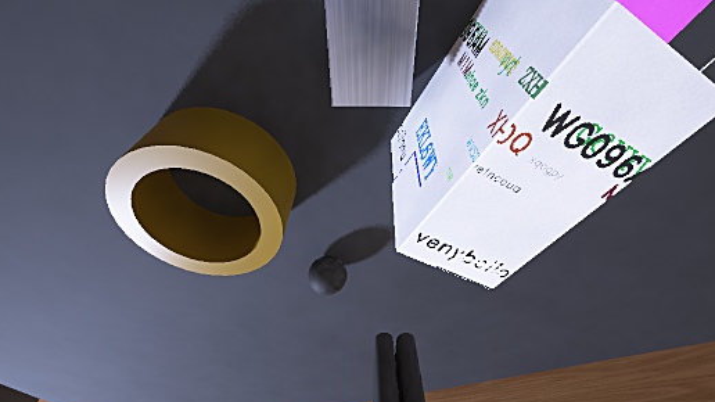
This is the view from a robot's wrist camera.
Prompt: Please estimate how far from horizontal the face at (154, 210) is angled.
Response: 90 degrees

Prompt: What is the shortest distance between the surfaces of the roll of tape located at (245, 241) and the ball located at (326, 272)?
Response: 4.4cm

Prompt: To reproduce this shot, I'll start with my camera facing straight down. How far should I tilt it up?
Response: 38 degrees

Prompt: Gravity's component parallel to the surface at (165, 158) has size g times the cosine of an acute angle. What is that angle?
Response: 90 degrees

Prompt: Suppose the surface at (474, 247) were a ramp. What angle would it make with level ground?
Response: 0 degrees

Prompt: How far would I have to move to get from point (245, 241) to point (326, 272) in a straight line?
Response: 6.7cm

